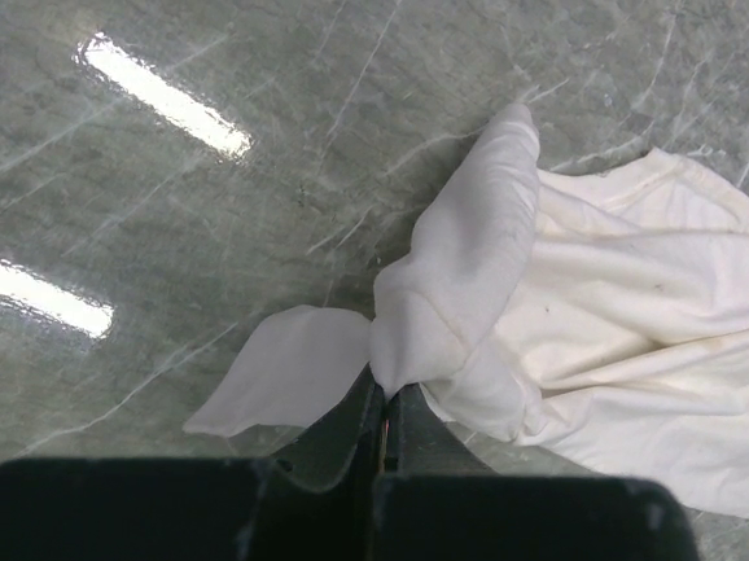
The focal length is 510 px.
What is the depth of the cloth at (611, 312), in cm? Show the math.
True size ≈ 21.8 cm
Edges: (562, 454), (667, 154)
Apparent size = √((667 − 562)² + (454 − 154)²) = 318 px
Distance from the camera = focal length × true size / apparent size = 510 × 21.8 / 318 = 35.0 cm
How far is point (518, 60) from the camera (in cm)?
28.3
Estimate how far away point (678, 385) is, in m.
0.384
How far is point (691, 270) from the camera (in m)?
0.347
